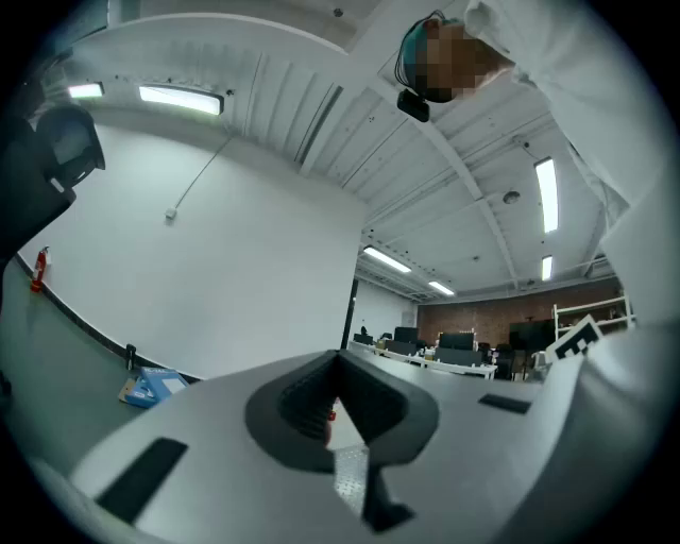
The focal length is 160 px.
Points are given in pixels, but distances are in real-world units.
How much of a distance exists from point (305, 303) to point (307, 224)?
0.81 m

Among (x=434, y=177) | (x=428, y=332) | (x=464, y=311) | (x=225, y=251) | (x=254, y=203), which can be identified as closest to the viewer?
(x=225, y=251)

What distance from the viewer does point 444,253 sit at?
114.66 inches

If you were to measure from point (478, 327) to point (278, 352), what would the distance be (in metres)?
5.46

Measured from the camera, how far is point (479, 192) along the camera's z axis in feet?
4.31

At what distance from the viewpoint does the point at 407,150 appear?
1.33 meters

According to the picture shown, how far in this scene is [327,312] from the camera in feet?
5.14

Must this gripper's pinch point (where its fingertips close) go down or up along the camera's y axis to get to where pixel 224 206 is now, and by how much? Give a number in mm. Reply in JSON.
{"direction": "up", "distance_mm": 662}

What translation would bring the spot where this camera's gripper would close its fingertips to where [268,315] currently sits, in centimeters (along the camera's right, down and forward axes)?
(-61.9, 30.6, 117.2)

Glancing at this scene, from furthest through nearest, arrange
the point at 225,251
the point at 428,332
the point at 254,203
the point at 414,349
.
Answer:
the point at 428,332
the point at 414,349
the point at 254,203
the point at 225,251

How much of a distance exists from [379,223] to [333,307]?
169.2 centimetres

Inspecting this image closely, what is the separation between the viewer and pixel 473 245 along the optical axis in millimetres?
2428

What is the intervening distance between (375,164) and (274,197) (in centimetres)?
116.5

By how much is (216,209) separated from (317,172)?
49.54 inches

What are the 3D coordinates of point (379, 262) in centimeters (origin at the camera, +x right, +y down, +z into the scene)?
(99.7, -25.2, 392.5)

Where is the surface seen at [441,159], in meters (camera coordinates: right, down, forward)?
(1.055, -1.179, 1.298)

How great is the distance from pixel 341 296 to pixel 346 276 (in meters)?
0.23

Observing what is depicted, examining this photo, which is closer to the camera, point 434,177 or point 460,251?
point 434,177

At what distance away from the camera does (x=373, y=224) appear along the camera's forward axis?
8.638 feet

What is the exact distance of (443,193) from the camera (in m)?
1.69

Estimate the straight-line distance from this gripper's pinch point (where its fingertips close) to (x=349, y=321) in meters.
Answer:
4.69

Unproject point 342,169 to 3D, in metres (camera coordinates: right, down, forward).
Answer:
(0.034, -1.258, 1.746)

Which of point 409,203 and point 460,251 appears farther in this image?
point 460,251

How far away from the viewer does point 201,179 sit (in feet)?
3.68

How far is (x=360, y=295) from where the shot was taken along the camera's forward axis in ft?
15.72

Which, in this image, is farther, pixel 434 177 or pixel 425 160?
pixel 434 177

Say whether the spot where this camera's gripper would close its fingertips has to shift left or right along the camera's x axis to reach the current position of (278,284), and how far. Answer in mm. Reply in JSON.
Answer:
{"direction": "left", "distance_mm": 551}
